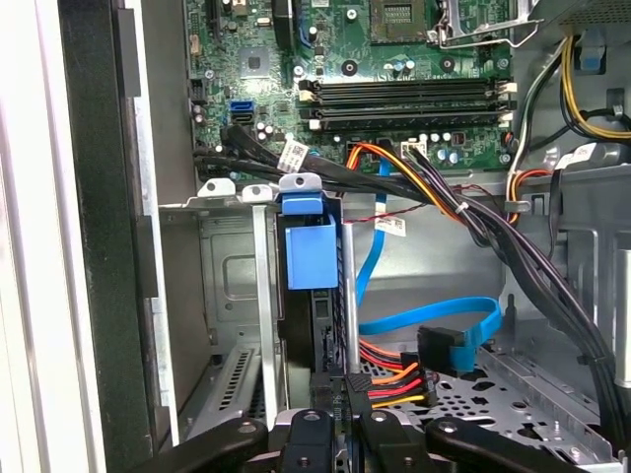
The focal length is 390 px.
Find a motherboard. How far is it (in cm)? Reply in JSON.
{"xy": [327, 74], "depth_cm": 29.4}
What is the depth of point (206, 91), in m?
0.29
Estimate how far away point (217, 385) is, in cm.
24.7
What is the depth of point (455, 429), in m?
0.11
